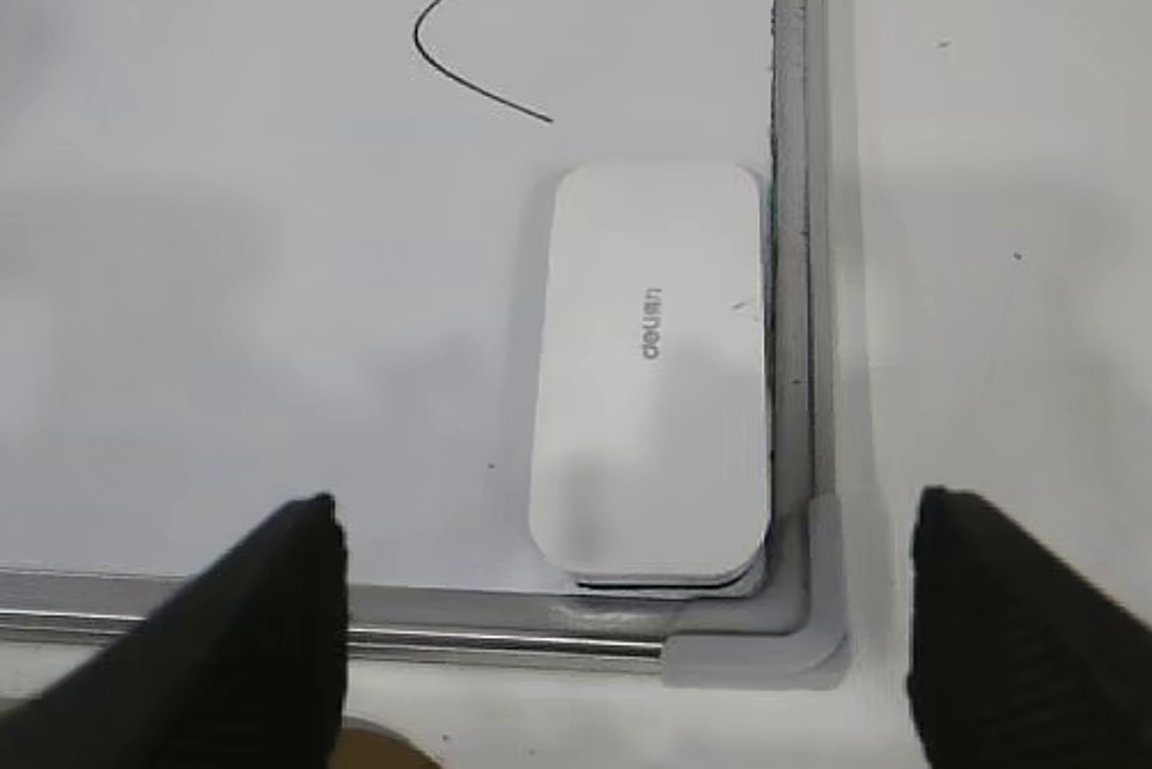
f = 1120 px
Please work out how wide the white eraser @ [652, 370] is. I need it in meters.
0.058 m
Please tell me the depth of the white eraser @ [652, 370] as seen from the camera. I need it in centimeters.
28.8 cm
